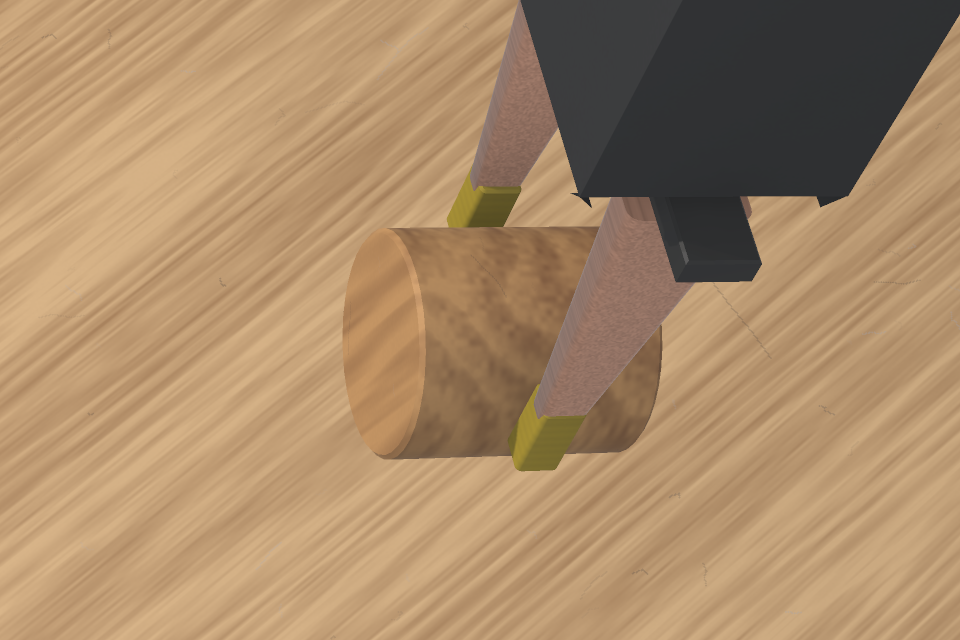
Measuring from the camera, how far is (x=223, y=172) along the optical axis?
932 millimetres

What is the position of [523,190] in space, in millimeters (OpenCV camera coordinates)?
(11, -33, 932)

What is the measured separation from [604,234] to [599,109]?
40 mm

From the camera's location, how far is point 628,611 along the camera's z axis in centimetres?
87.2

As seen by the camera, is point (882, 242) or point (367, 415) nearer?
point (367, 415)

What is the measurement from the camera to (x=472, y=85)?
0.948 m

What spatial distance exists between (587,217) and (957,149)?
0.319 ft

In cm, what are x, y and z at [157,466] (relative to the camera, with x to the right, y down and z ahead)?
(-7.7, 3.5, 88.7)

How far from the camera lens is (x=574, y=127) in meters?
0.607

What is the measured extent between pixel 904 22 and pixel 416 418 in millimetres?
139

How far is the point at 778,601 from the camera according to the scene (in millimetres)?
874

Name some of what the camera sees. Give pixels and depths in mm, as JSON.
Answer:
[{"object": "cylinder", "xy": [472, 340], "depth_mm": 679}]

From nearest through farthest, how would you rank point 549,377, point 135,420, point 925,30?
point 925,30
point 549,377
point 135,420

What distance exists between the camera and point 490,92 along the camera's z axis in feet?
3.108

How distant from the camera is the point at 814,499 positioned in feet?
2.917

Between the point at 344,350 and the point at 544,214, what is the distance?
0.222m

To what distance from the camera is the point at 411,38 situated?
0.955 m

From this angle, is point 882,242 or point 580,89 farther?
point 882,242
